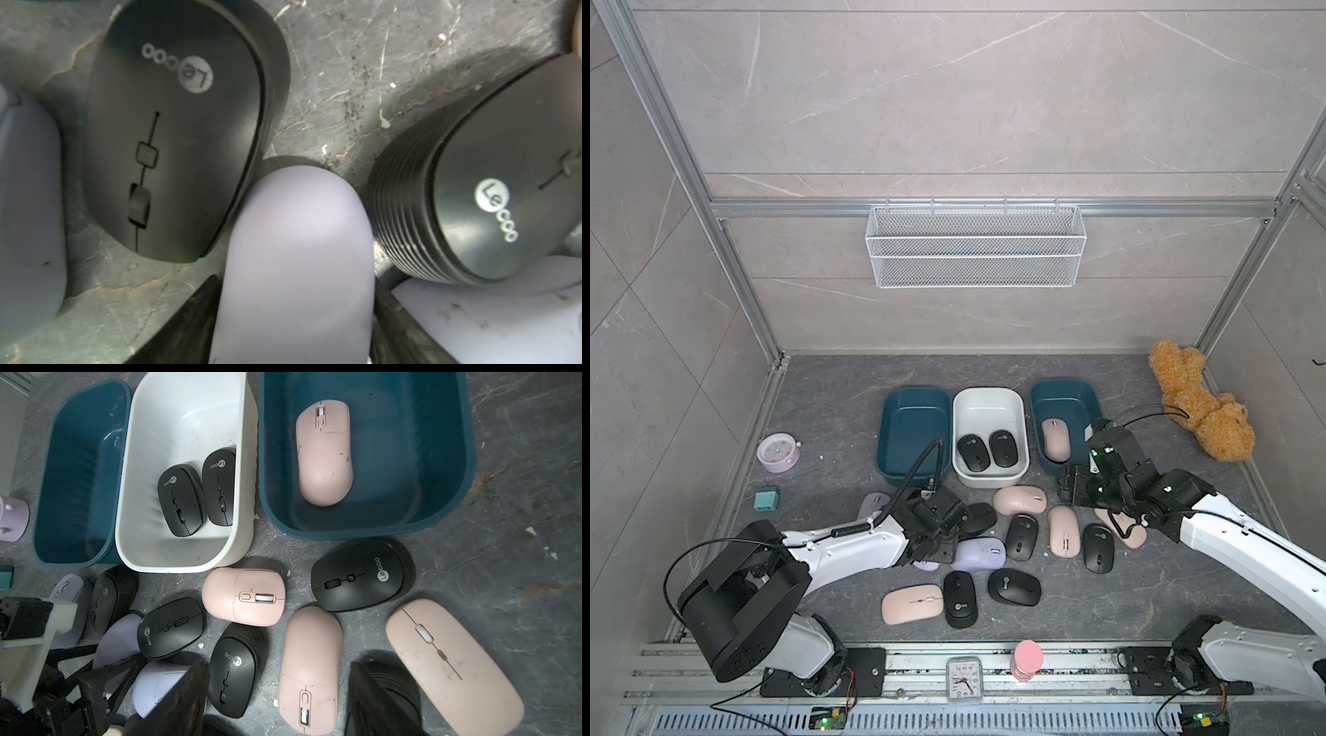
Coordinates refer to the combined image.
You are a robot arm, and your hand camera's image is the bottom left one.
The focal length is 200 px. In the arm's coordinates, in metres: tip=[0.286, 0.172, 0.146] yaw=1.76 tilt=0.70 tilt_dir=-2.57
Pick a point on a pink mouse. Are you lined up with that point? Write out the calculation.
Pink mouse: pixel (311, 670)
Spot straight below the gripper: (314, 630)
Error right in the image ≈ -0.003 m
Error up in the image ≈ -0.032 m
Image right, in the arm's axes = (cos(yaw), sin(yaw)) = (cos(1.76), sin(1.76)) = (-0.188, 0.982)
Image up, in the arm's axes = (-sin(yaw), cos(yaw)) = (-0.982, -0.188)
Move = error right * image right + error up * image up = -0.003 * (-0.188, 0.982) + (-0.032) * (-0.982, -0.188) = (0.032, 0.003) m
New position = tip + move = (0.286, 0.172) + (0.032, 0.003) = (0.318, 0.175) m
Length of the move = sqrt(0.032^2 + 0.003^2) = 0.032 m
Lined up (within 0.02 m)? 0.032 >= 0.02, so no
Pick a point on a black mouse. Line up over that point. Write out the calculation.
Black mouse: pixel (237, 670)
Spot straight below the gripper: (314, 630)
Error right in the image ≈ -0.081 m
Error up in the image ≈ -0.041 m
Image right, in the arm's axes = (cos(yaw), sin(yaw)) = (cos(1.76), sin(1.76)) = (-0.188, 0.982)
Image up, in the arm's axes = (-sin(yaw), cos(yaw)) = (-0.982, -0.188)
Move = error right * image right + error up * image up = -0.081 * (-0.188, 0.982) + (-0.041) * (-0.982, -0.188) = (0.055, -0.072) m
New position = tip + move = (0.286, 0.172) + (0.055, -0.072) = (0.341, 0.100) m
Length of the move = sqrt(0.055^2 + (-0.072)^2) = 0.091 m
Lined up already (within 0.02 m)? 0.091 >= 0.02, so no
